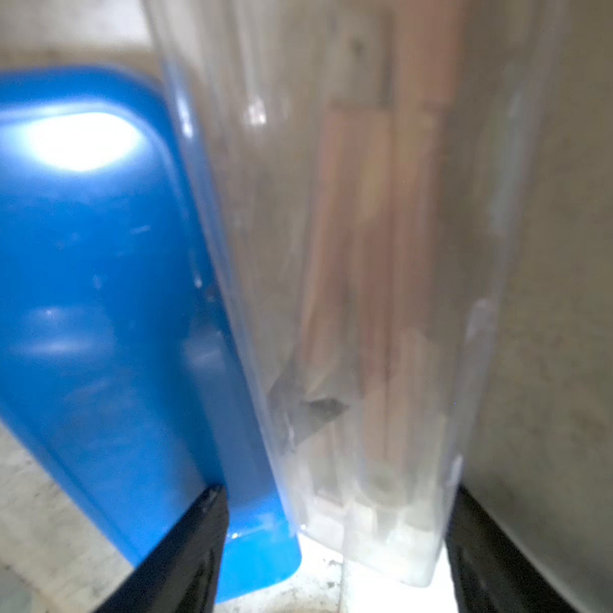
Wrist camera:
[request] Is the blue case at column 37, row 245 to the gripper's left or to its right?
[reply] Left.
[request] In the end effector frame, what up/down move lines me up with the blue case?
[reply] 6.9cm up.
